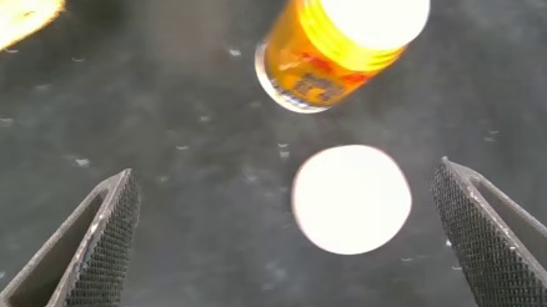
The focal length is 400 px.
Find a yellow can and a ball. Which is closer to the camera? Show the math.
Yellow can: pixel (342, 33), depth ~ 19.0 cm
Ball: pixel (352, 200), depth ~ 23.9 cm
Compare the depths: 19.0 < 23.9
Answer: yellow can
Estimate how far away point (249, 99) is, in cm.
26.7
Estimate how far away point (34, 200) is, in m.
0.222
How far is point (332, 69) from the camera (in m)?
0.215
